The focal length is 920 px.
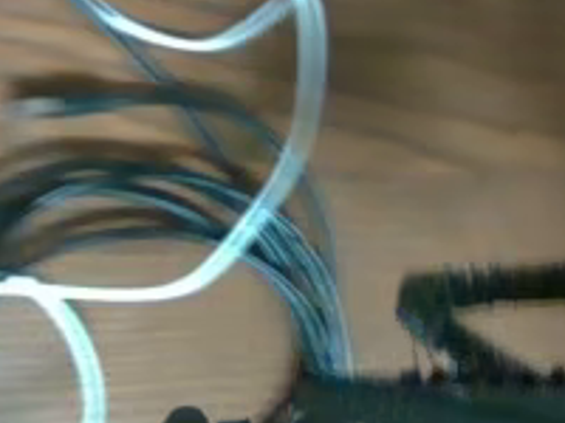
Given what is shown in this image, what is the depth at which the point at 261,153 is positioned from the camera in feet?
1.159

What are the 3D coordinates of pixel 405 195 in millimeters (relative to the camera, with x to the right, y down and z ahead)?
(51, -7, 390)

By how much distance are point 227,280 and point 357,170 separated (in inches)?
2.86

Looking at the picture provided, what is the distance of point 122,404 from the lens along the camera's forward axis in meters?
0.328

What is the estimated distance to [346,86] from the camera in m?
0.372

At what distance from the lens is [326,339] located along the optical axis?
37.0 centimetres

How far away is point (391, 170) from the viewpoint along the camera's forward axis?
38.5cm

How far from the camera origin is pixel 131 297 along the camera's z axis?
0.328 metres

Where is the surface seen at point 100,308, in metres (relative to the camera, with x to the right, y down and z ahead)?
(-0.064, 0.034, 0.323)

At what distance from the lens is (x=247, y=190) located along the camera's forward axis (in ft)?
1.148

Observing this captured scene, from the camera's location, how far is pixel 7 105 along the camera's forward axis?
0.302m

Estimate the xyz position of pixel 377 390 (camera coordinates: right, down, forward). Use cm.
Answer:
(2.0, 3.8, 20.2)

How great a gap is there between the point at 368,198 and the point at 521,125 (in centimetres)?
9.2

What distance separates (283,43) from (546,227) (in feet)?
0.528

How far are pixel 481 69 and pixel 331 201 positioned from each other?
9.9cm

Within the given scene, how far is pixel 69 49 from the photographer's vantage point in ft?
1.025
